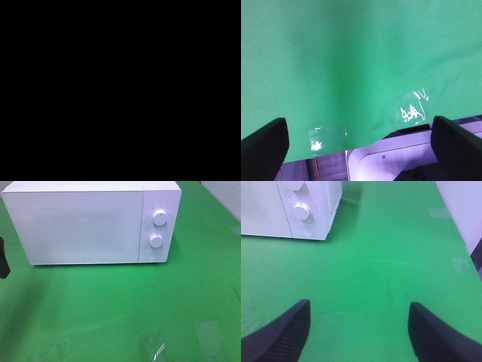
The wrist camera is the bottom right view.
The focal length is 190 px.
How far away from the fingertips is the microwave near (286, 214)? 43 cm
